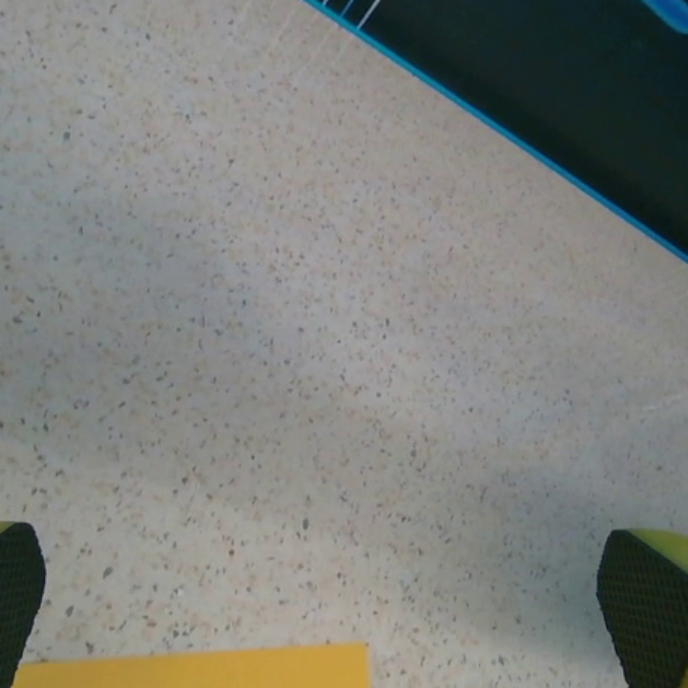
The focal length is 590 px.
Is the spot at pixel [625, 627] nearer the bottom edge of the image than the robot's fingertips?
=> Yes.
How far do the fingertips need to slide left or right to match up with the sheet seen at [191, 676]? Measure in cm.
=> 5 centimeters to the left, more or less.
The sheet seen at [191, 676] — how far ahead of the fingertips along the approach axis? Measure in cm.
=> Estimated 8 centimeters.
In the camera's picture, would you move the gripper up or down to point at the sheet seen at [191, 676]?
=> Move down in the image.
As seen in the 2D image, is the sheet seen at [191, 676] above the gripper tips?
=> No.
